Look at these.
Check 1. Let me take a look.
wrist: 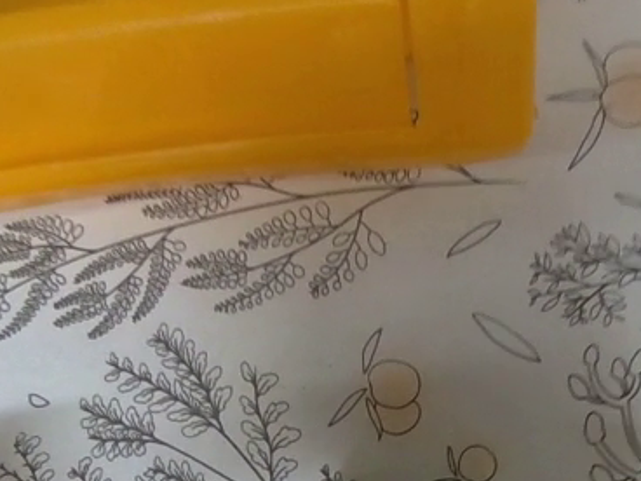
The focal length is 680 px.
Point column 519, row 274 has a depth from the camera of 12 cm.
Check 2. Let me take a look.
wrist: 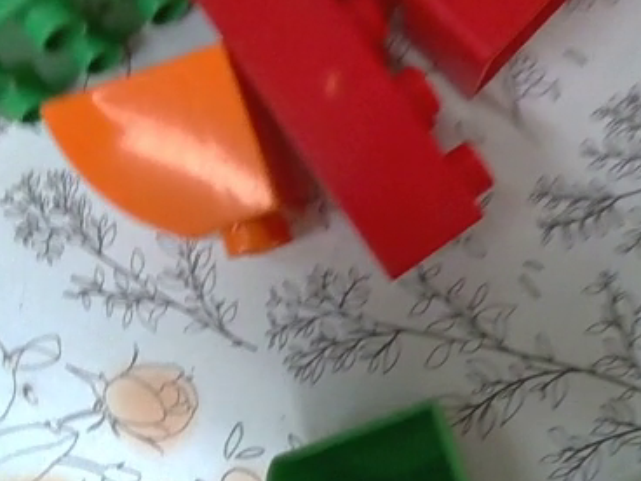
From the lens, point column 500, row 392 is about 14 cm away.
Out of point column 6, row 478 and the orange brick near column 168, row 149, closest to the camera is the orange brick near column 168, row 149.
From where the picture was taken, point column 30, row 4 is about 12 cm away.
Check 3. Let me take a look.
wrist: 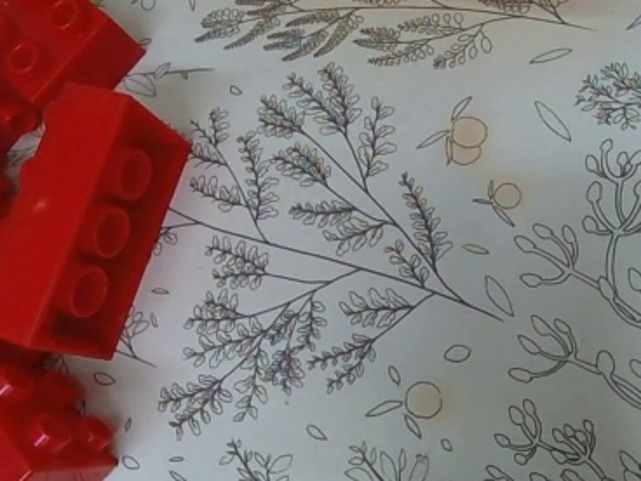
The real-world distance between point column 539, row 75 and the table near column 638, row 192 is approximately 4 cm.
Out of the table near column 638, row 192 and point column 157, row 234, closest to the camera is the table near column 638, row 192.
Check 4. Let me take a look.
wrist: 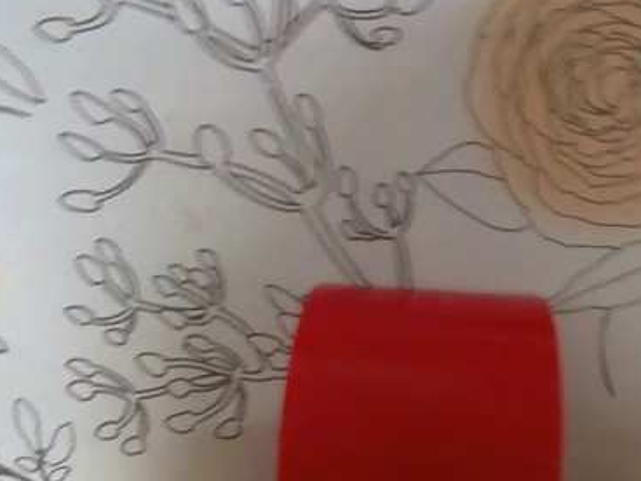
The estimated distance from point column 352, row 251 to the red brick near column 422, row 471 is 3 cm.
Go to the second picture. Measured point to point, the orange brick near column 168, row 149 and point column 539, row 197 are 7 cm apart.
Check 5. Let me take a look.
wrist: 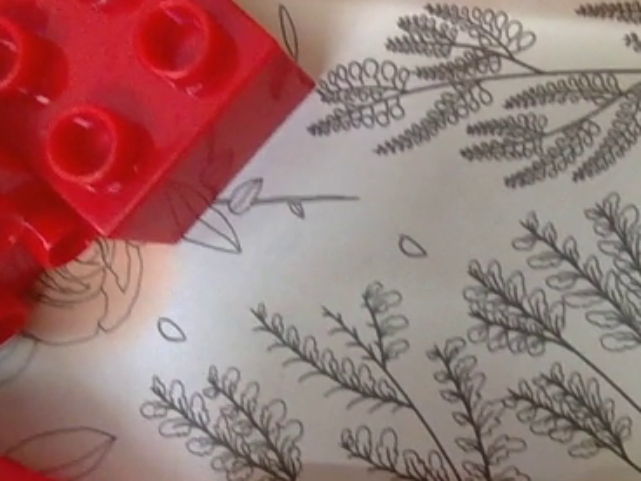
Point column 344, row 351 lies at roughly 10 cm from the camera.
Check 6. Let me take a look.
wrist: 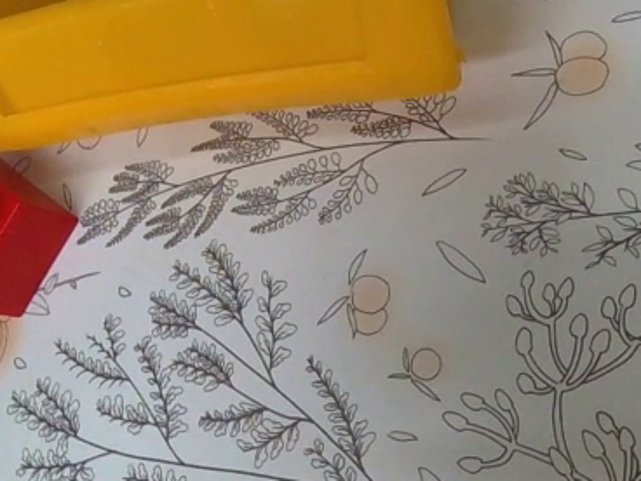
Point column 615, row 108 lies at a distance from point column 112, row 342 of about 13 cm.
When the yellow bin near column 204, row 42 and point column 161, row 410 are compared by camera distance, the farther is point column 161, row 410.
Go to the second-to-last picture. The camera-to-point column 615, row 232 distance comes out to 9 cm.
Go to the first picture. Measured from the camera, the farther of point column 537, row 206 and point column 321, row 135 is point column 537, row 206.
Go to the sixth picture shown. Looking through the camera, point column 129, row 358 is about 18 cm away.
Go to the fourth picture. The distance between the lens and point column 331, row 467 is 7 cm.
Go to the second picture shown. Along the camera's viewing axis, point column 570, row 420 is 14 cm out.
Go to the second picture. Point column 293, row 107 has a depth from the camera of 11 cm.
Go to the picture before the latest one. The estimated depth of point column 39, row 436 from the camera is 11 cm.
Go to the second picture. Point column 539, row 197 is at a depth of 14 cm.
